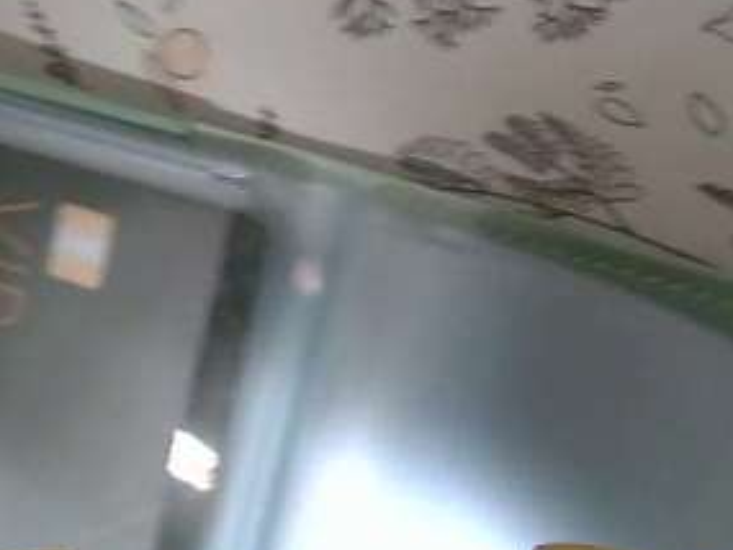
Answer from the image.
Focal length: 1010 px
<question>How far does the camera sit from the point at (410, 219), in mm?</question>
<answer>133 mm.</answer>
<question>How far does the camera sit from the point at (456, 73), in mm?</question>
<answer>134 mm.</answer>
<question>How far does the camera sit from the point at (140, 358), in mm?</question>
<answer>141 mm.</answer>
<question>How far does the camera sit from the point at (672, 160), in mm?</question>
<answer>127 mm.</answer>
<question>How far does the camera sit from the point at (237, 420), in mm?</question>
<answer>140 mm.</answer>
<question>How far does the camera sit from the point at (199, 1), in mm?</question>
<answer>143 mm.</answer>
